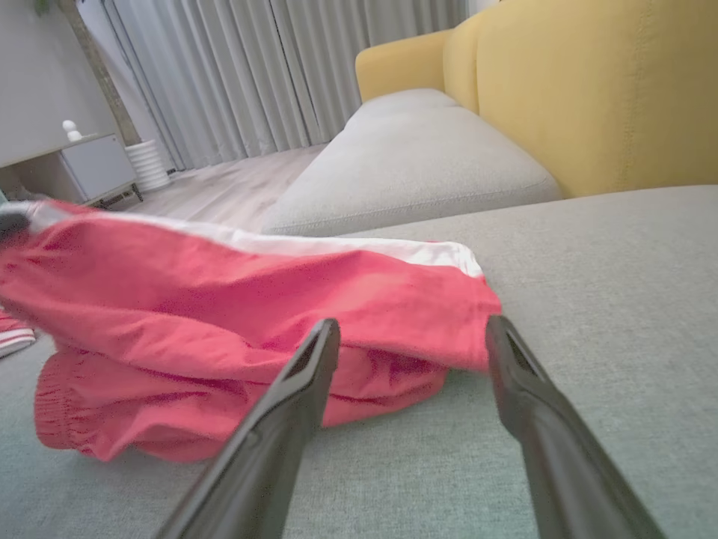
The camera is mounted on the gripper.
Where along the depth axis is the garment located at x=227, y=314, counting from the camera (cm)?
23.2 centimeters
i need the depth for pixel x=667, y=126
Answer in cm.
46.2 centimeters
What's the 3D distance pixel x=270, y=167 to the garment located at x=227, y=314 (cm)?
306.3 centimeters
